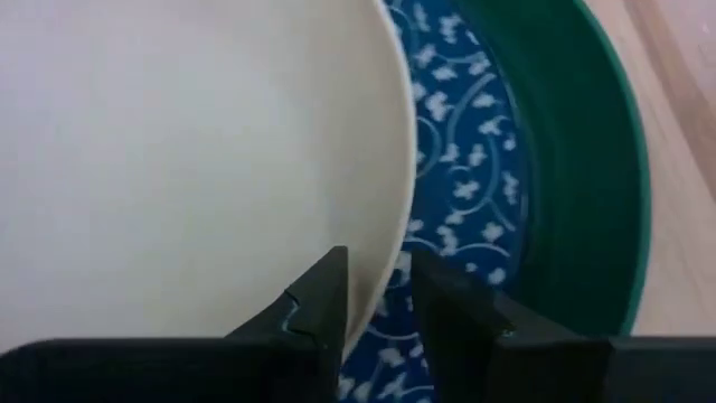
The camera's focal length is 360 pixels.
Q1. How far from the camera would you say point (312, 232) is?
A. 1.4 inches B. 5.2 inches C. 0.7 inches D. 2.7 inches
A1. B.

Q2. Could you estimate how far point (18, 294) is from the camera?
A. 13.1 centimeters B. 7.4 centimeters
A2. A.

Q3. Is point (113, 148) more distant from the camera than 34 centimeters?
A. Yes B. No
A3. B.

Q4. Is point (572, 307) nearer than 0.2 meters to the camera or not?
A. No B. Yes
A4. B.

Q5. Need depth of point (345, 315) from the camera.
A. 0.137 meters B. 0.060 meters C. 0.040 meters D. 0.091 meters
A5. D.

